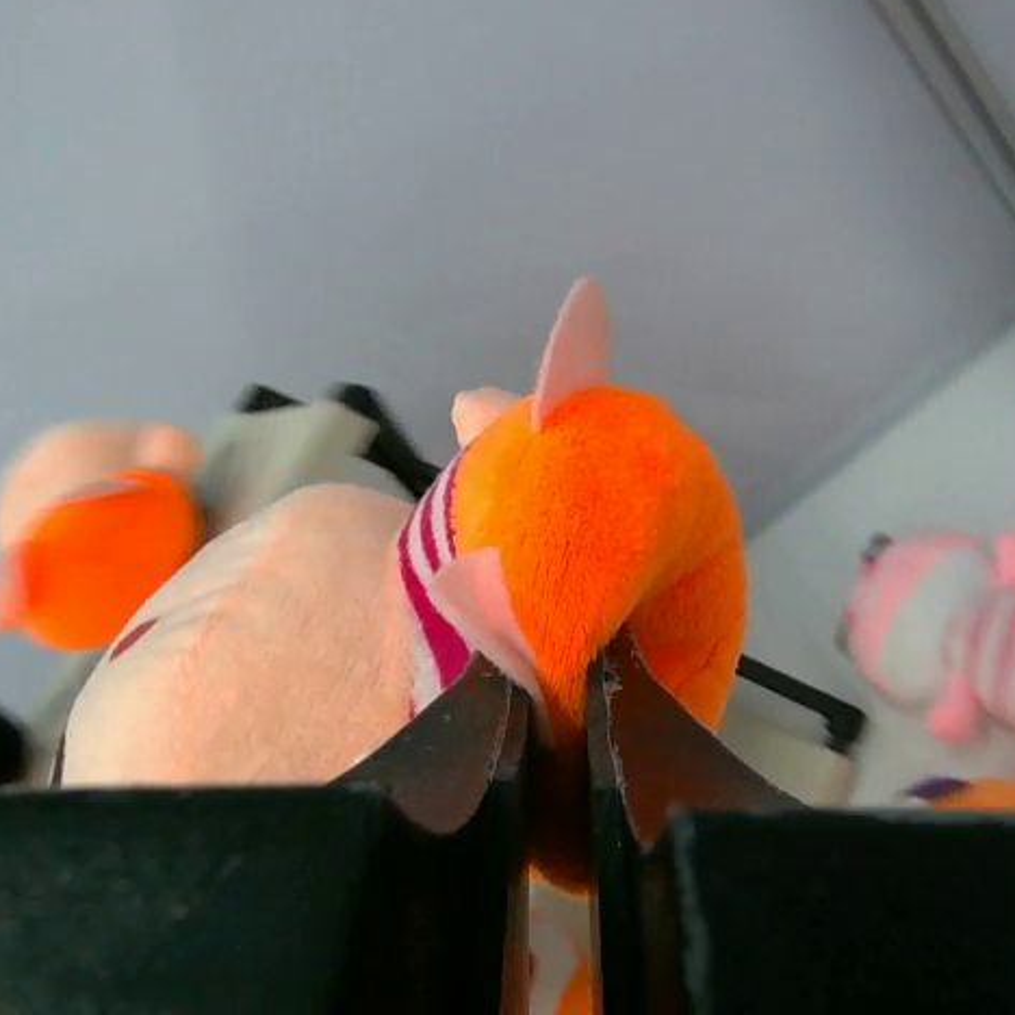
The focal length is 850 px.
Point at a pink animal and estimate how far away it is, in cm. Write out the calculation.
Pixel: (961, 625)
Edges: (973, 735), (999, 537)
Size in the image = √((999 - 973)² + (735 - 537)²) = 200 px
True size ≈ 12.3 cm
Depth = focal length · true size / size in the image = 850 · 12.3 / 200 = 52.3 cm
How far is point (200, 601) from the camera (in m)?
0.169
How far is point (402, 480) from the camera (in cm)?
41.9
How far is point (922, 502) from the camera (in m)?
0.671
